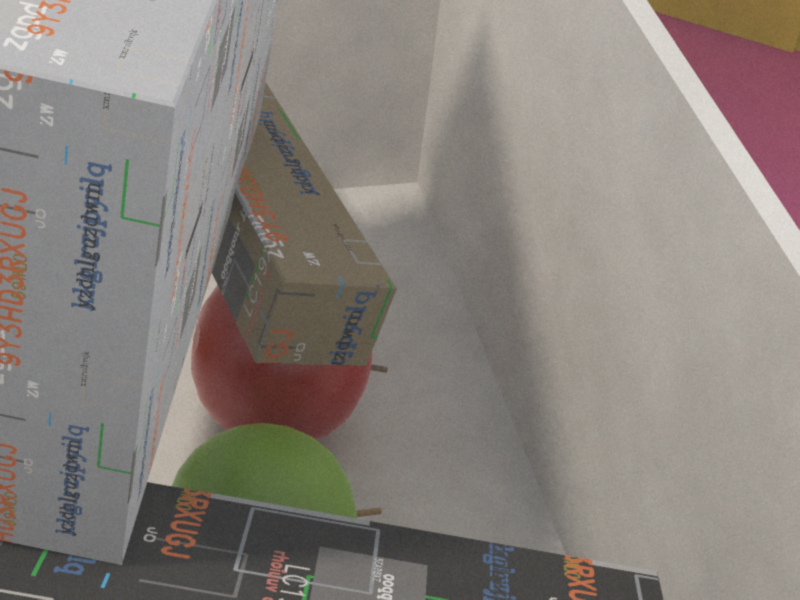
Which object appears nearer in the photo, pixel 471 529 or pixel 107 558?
pixel 107 558

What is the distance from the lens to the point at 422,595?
0.44 metres

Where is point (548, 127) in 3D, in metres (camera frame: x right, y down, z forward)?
(0.056, -0.065, 0.567)

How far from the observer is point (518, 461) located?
629 millimetres

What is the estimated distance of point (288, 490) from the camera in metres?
0.51

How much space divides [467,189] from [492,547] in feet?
0.80

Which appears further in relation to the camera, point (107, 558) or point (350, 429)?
point (350, 429)

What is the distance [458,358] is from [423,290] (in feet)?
0.15

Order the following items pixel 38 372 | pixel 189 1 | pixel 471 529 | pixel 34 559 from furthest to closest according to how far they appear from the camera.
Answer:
1. pixel 471 529
2. pixel 34 559
3. pixel 38 372
4. pixel 189 1

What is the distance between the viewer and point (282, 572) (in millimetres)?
436

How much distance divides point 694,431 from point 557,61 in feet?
0.52

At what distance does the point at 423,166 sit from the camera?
0.75m

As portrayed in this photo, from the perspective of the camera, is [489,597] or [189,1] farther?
[489,597]

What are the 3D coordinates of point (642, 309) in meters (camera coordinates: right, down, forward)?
(0.080, 0.003, 0.497)

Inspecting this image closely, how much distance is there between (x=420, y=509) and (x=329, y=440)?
0.05 meters

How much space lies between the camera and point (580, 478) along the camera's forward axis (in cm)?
57.0

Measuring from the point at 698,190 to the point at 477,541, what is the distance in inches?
5.04

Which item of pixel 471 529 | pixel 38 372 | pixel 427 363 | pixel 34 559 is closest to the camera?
pixel 38 372

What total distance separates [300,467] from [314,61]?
0.24 meters

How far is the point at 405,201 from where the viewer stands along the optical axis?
2.458 feet

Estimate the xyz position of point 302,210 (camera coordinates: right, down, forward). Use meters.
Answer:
(-0.036, -0.033, 0.555)

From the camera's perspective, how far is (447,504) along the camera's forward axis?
23.93 inches

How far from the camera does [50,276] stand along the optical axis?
35.8 cm
